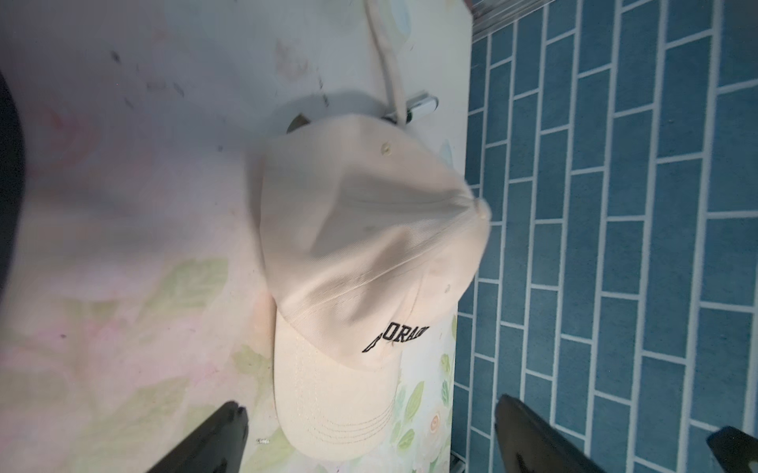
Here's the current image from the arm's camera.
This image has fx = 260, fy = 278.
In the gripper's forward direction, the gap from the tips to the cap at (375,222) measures 9.2 cm.
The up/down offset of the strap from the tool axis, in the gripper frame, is 15.4 cm up.
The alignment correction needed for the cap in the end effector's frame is 0.3 cm to the right and 3.0 cm up.
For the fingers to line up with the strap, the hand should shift 0.7 cm to the right.
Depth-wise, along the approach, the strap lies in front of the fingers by 25.6 cm.
